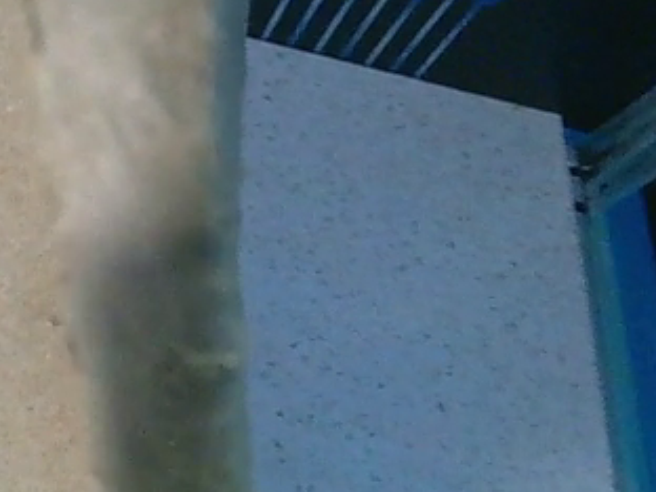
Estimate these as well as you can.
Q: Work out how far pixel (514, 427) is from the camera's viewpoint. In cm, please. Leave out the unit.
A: 49.8
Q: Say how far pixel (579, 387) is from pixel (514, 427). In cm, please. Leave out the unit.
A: 5.8
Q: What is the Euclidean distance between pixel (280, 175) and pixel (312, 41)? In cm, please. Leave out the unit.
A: 10.1
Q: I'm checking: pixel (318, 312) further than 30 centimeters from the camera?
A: yes
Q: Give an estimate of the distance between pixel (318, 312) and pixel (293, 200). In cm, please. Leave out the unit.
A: 7.0
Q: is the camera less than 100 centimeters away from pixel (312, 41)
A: yes
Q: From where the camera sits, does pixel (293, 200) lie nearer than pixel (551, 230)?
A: yes
